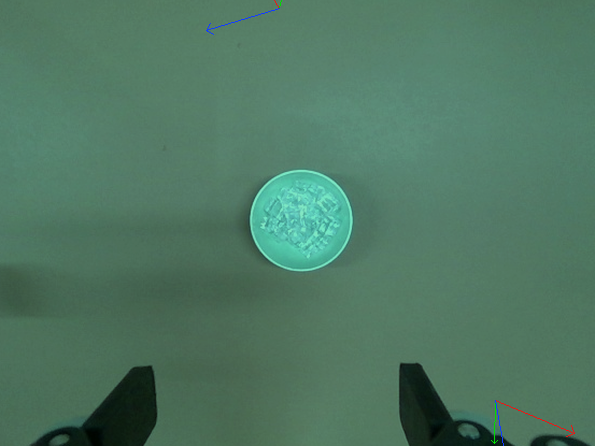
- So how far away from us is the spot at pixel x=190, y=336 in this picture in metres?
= 0.625
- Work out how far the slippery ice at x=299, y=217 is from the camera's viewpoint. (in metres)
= 0.574
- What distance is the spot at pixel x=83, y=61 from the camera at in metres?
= 0.575
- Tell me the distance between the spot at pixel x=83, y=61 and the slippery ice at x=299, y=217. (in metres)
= 0.369
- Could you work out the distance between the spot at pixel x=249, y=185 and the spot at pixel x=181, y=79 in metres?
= 0.174
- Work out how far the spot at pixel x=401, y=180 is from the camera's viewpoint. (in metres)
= 0.590
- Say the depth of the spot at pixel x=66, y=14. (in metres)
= 0.566
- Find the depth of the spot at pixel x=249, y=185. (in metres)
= 0.594
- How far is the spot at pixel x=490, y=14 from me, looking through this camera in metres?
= 0.558
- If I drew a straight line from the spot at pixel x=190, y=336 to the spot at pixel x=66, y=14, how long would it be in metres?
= 0.484
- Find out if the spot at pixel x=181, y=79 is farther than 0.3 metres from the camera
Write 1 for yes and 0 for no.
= 1
